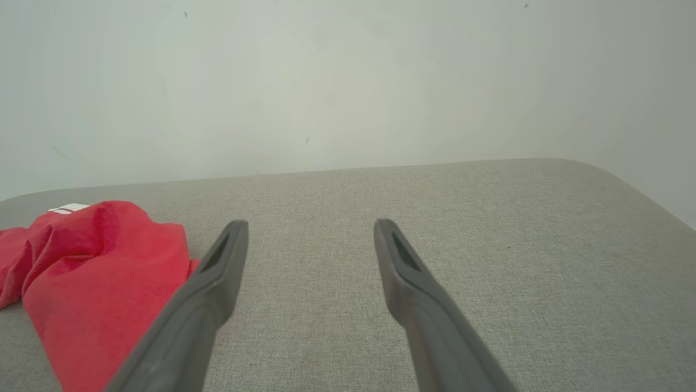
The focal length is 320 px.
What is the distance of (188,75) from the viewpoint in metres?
0.552

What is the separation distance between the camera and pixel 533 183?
0.413 metres

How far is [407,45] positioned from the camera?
531 millimetres

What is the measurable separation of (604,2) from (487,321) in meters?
0.552

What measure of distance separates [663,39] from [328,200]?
0.609 metres

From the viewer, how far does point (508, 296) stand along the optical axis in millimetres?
259

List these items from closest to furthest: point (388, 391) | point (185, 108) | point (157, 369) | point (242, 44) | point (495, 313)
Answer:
point (157, 369)
point (388, 391)
point (495, 313)
point (242, 44)
point (185, 108)

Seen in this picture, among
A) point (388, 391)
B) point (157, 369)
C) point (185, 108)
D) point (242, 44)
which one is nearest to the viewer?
point (157, 369)

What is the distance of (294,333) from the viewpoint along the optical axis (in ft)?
0.772

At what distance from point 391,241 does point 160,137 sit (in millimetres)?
658

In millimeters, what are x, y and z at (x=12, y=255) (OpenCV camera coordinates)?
(-317, 57, 264)

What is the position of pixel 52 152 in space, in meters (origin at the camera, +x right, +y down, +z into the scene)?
(-0.648, -0.095, 0.627)

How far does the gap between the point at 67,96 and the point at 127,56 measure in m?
0.170

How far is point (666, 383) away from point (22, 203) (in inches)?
30.84

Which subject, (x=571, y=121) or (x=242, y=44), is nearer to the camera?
(x=242, y=44)

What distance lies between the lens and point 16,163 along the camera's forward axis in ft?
2.102

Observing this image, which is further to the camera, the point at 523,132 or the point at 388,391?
the point at 523,132

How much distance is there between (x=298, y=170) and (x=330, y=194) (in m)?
0.256

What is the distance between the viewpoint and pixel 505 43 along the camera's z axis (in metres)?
0.528

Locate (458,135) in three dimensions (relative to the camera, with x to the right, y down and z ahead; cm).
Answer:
(20.4, -11.1, 60.5)

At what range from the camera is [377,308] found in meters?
0.250

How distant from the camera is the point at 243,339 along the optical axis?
0.758ft

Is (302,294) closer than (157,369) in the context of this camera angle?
No
